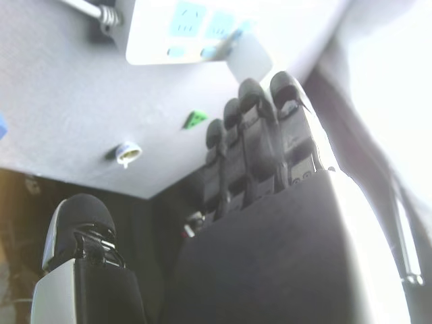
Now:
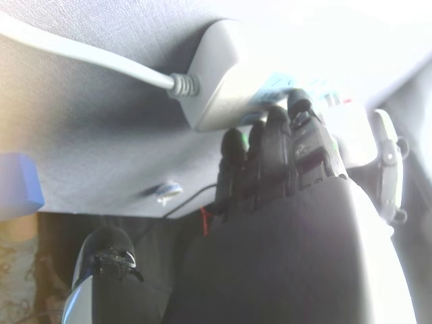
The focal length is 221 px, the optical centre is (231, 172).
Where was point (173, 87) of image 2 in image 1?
[100, 15]
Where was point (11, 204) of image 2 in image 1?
out of view
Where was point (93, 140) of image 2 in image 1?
[44, 79]
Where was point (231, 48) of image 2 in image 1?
out of view
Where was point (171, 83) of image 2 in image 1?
[99, 12]
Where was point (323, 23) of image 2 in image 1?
out of view
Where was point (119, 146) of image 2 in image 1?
[68, 90]
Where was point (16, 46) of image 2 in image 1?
out of view
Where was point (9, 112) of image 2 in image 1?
out of view
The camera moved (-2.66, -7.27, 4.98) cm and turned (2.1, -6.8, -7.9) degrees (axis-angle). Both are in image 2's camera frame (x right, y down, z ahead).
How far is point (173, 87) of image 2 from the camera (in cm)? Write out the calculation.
Match in image 1: (100, 15)
Lens distortion: small
With the camera's turn undone = (100, 15) rotated by (-2.1, 6.8, 7.9) degrees = (156, 21)
Shift in y = 21 − 87 = -66 px
Pixels from centre = 21 − 172 = -151 px
Depth = (focal length × move down − pixels from centre × move ahead) / shift = (221 × (-7.27) − (-151) × 4.98) / (-66) = (-1606.67 − (-751.98)) / (-66) = -854.69 / (-66) = 12.9 cm
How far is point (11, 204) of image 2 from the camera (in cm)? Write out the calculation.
Match in image 1: out of view, so can't triangulate
Depth by eye ≈ 13.2 cm
